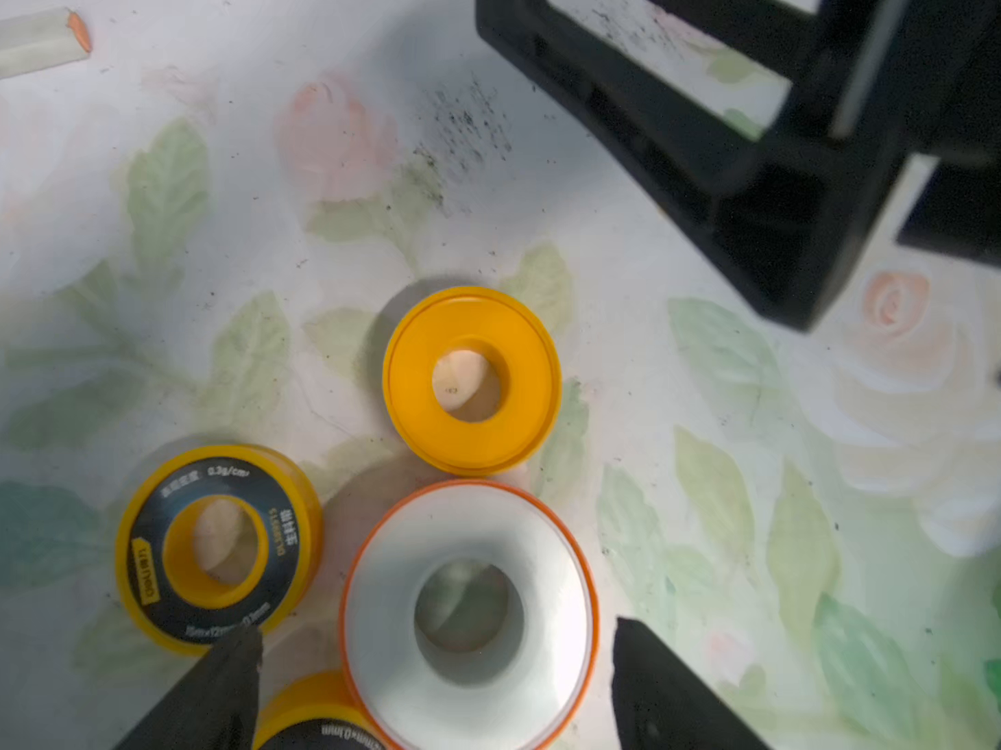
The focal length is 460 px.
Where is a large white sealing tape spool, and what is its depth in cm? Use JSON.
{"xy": [496, 696], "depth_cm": 12.0}
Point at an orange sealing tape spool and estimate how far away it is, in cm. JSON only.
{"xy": [478, 320], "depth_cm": 14.5}
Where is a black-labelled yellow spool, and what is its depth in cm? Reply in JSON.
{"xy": [181, 603], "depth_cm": 12.6}
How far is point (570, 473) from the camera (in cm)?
15.6
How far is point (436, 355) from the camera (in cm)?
14.4
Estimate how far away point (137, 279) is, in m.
0.155
